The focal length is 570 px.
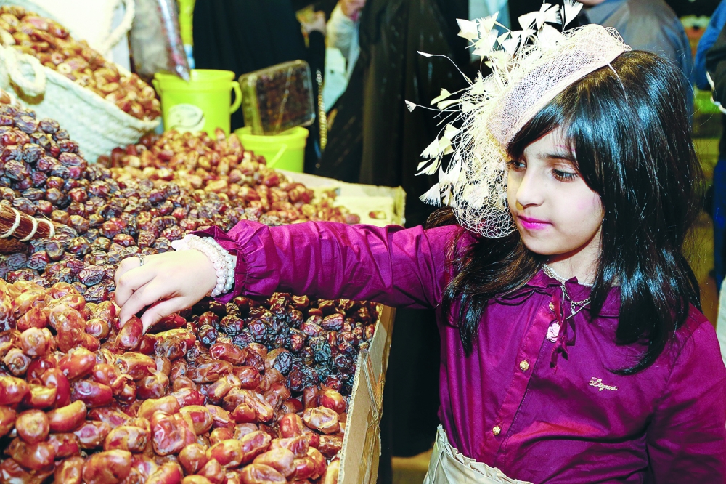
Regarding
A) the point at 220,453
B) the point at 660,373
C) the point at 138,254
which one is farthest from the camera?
the point at 138,254

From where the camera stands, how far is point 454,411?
54.9 inches

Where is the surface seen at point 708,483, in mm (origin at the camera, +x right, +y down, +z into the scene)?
(722, 504, 1189)

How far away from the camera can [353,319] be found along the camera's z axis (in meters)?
1.54

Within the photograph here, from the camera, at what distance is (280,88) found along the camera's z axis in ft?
10.2

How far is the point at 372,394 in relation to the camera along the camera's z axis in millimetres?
1296

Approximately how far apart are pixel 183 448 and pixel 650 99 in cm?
104

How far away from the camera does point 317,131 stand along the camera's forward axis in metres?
4.05

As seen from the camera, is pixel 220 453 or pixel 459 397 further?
pixel 459 397

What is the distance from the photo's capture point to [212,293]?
4.08ft

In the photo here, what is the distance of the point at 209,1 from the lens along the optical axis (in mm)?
3275

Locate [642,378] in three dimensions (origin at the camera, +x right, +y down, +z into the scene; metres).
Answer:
(0.57, 0.28, 1.17)

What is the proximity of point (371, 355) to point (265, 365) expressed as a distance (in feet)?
0.81

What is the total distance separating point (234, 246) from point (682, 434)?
3.35 feet

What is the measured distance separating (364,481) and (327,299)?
440 millimetres

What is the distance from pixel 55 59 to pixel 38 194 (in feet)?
2.81

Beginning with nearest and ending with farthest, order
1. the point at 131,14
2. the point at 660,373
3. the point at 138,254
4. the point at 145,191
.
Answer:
the point at 660,373
the point at 138,254
the point at 145,191
the point at 131,14

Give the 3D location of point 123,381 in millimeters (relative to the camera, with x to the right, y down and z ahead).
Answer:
(-415, 242, 987)

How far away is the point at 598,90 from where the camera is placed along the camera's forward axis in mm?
1060

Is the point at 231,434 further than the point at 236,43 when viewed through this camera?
No

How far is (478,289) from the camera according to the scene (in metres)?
1.31

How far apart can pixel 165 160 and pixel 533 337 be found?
5.35 ft

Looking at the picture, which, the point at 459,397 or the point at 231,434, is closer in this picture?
the point at 231,434
